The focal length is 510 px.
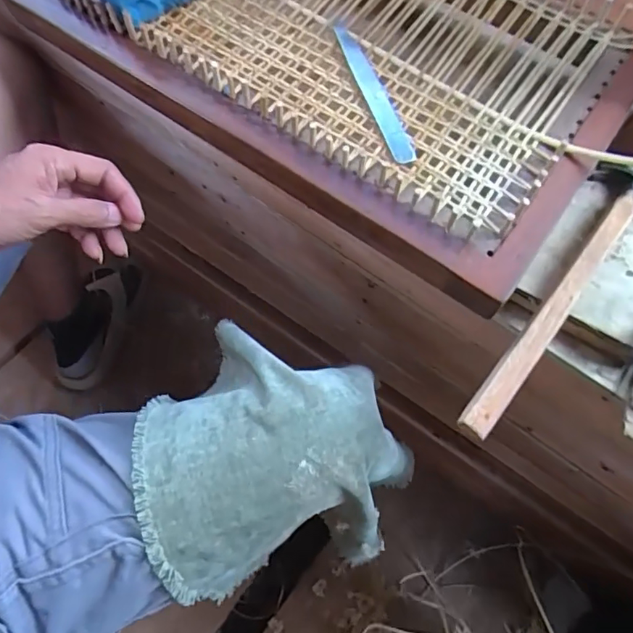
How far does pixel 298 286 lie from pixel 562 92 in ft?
1.121

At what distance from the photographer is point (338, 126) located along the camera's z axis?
1.280 feet

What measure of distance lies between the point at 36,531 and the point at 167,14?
1.352 ft

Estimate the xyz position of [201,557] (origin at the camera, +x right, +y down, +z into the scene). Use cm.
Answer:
(-7.9, 16.7, 35.6)

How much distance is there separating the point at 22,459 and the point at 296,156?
1.025ft

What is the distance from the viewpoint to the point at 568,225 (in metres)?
0.412

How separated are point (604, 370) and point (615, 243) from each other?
0.340 ft

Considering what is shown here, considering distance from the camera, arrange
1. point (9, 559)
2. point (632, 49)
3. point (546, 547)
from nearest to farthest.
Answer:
point (9, 559)
point (632, 49)
point (546, 547)

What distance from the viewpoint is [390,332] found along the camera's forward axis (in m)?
0.571

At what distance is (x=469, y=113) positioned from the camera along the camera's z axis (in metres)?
0.393

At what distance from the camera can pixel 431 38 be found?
0.430 meters

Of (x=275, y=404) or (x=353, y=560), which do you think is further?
(x=353, y=560)

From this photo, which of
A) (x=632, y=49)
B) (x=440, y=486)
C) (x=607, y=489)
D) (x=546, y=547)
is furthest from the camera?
(x=440, y=486)

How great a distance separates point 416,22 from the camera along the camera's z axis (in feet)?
1.436

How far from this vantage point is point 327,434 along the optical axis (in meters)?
0.361

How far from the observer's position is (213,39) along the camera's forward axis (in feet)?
1.385

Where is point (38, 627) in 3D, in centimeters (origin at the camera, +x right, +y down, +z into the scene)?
(-18.8, 21.0, 34.9)

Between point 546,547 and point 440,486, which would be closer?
point 546,547

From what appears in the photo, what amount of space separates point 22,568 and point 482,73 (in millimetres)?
496

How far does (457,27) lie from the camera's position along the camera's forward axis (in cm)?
43.5

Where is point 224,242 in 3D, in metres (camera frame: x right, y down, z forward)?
(-0.120, -0.097, 0.661)

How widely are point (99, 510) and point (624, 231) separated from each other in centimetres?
45.4
